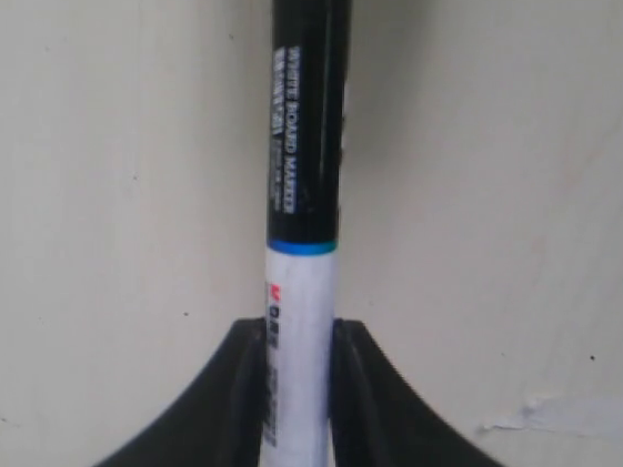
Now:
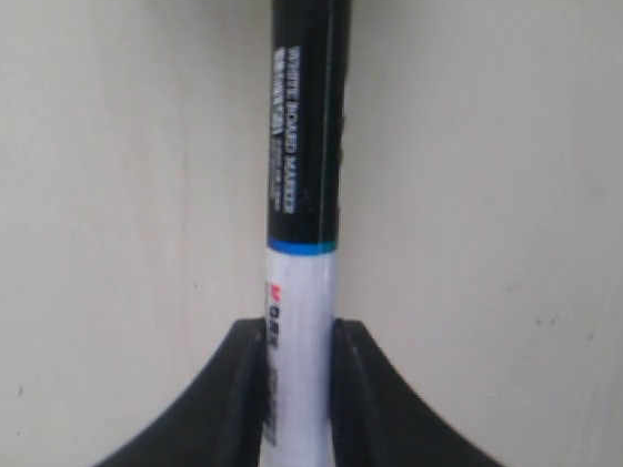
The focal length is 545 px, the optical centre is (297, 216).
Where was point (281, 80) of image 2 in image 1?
moved
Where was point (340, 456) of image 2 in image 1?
on the gripper
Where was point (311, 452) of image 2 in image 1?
moved
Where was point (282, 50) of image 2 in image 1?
moved
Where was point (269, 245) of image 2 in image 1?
moved
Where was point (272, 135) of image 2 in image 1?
moved
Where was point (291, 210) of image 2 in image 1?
moved
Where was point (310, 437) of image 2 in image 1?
moved
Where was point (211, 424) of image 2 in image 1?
on the gripper
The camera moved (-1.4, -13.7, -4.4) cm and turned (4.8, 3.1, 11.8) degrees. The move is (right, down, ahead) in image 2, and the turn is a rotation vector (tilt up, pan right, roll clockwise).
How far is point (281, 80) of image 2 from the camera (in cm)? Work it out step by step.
Match in image 1: it moved, so can't triangulate
Estimated depth: about 9.6 cm
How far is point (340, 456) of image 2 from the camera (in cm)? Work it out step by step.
Match in image 1: it moves with the camera, so can't triangulate
Estimated depth: about 10.0 cm
